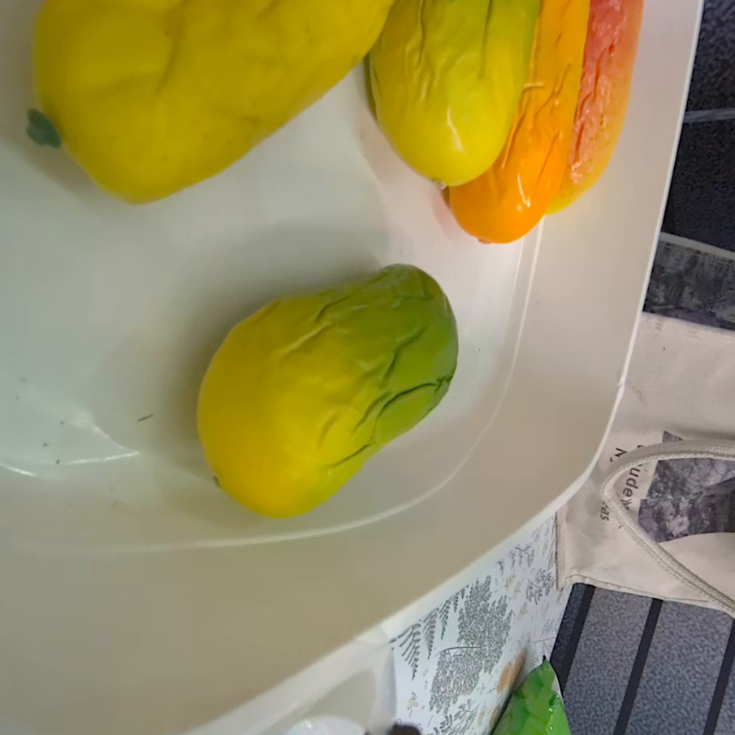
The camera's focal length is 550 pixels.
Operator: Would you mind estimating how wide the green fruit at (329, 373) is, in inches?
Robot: 2.1 inches.
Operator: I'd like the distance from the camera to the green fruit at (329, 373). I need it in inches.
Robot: 6.1 inches.
